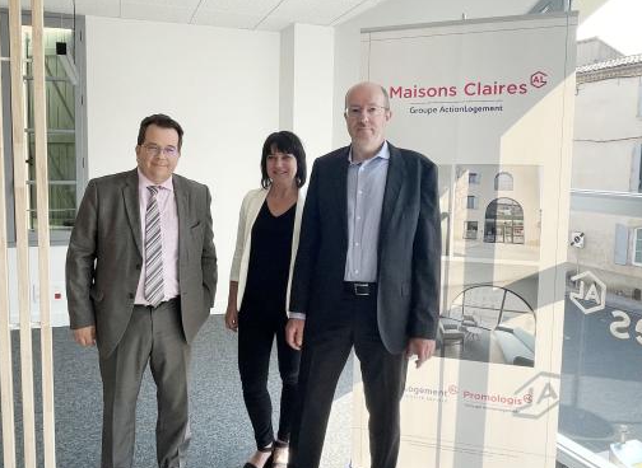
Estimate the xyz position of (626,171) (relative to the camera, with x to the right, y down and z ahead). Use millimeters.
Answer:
(1489, -313, 2796)

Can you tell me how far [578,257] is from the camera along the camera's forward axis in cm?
305

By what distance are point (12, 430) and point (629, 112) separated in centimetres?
308

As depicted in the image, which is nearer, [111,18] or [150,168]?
[150,168]

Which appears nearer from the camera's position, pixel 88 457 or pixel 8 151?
pixel 88 457

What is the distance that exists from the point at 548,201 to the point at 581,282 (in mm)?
916

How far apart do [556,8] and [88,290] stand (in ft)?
9.01

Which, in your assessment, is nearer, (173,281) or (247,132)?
(173,281)

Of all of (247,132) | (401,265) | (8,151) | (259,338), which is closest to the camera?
(401,265)

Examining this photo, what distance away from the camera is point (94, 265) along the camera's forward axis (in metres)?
2.39

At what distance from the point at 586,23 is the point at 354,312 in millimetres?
2100

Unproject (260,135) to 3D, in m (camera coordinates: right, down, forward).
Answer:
(-0.62, -1.00, 5.51)

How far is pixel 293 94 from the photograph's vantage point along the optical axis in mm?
5131

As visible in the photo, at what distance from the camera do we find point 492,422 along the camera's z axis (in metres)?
2.41

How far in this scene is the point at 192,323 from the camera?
2.39m

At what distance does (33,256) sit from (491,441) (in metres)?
4.04

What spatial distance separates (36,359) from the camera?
3.95m

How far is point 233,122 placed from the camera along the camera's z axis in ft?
17.7

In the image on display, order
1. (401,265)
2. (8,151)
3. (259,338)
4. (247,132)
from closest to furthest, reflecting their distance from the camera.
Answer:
(401,265), (259,338), (8,151), (247,132)

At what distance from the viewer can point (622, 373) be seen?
9.78 feet

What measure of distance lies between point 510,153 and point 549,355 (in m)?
0.85

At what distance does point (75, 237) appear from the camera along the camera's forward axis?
2168 millimetres

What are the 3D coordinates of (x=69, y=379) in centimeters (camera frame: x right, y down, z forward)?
(-170, 99, 367)
